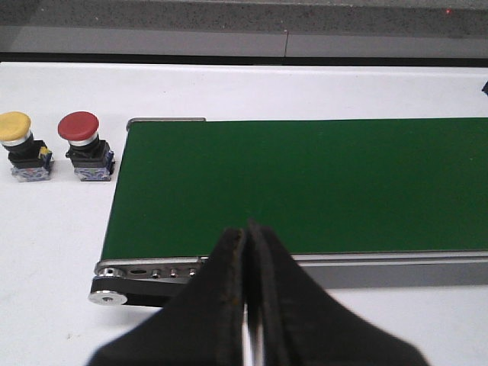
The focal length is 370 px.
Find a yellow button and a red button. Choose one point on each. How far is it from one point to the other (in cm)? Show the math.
Yellow button: pixel (14, 122), depth ≈ 36.7 cm
Red button: pixel (78, 126), depth ≈ 36.6 cm
Offset across the image ≈ 6.3 cm
Depth offset = 36.7 - 36.6 = 0.1 cm
Straight-line distance = √(offset across the image² + depth offset²) = √(6.3² + 0.1²) = 6.3 cm
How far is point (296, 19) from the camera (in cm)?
49.9
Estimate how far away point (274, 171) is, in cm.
34.5
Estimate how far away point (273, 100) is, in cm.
51.0
